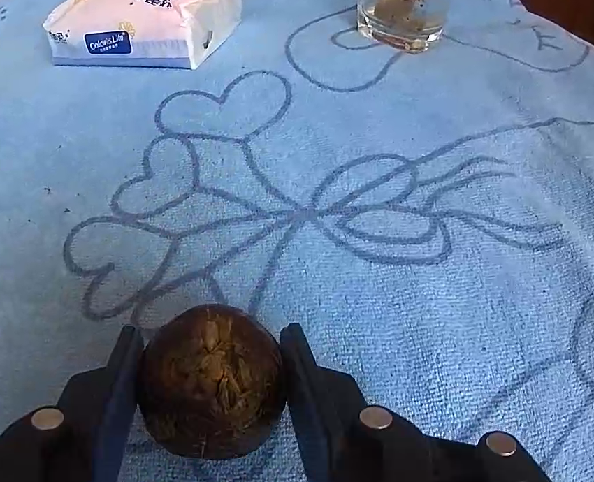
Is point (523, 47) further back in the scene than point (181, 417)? yes
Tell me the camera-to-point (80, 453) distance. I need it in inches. roughly 2.5 inches
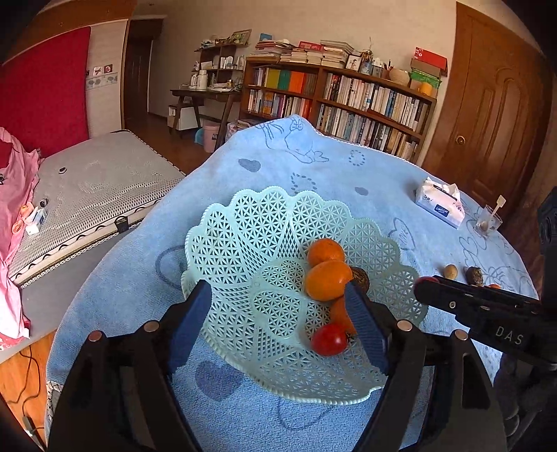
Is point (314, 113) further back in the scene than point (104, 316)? yes
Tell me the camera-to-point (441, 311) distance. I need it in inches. roughly 7.9 inches
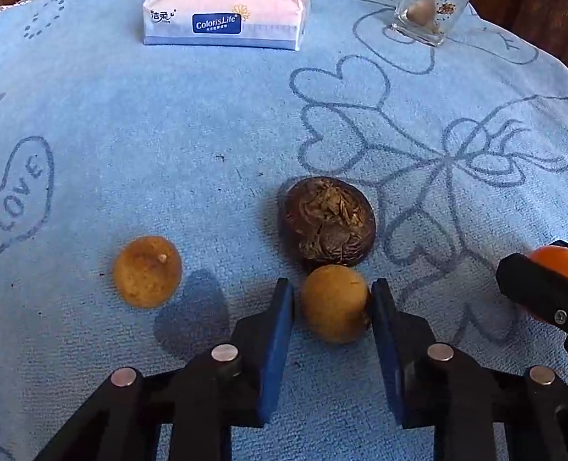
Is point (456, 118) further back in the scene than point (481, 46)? no
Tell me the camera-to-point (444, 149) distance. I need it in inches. roughly 7.3 inches
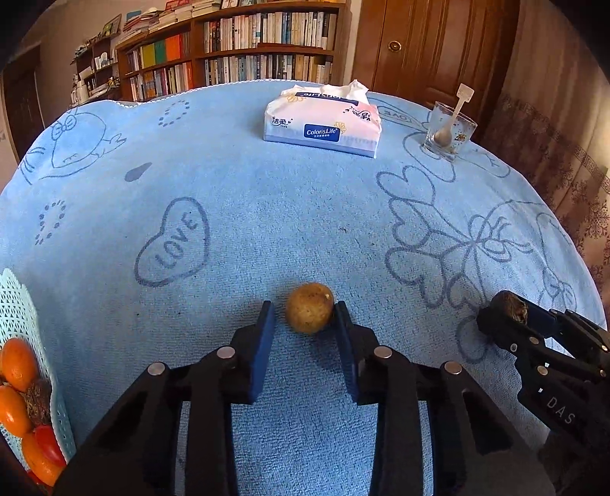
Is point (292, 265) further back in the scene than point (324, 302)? yes
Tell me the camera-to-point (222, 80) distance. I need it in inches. roughly 41.0 inches
